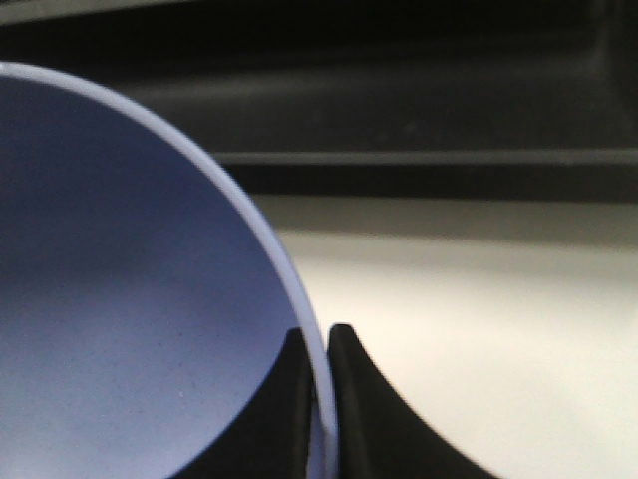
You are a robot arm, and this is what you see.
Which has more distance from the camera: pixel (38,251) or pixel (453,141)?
pixel (453,141)
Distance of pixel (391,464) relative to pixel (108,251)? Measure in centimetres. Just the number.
10.9
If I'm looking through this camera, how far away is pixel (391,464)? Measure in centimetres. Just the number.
6.3
